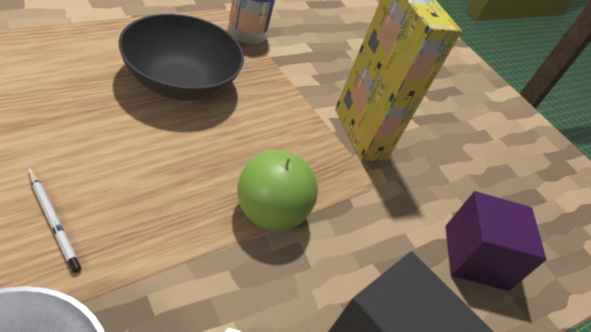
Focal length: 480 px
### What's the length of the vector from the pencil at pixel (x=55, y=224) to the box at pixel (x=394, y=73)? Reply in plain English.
Roughly 34 cm.

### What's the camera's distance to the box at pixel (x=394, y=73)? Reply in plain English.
It's about 48 cm away.

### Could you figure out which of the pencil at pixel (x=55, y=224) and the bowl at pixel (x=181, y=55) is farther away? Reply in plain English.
My answer is the bowl.

